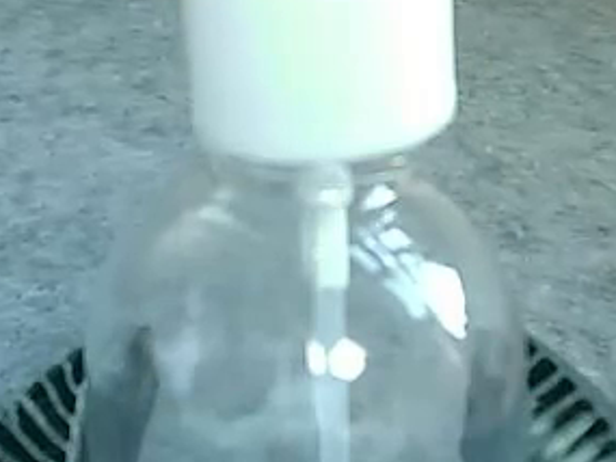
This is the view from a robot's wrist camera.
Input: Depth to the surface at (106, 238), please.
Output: 267 millimetres
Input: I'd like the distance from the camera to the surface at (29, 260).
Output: 259 millimetres
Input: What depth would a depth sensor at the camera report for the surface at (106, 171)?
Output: 286 millimetres
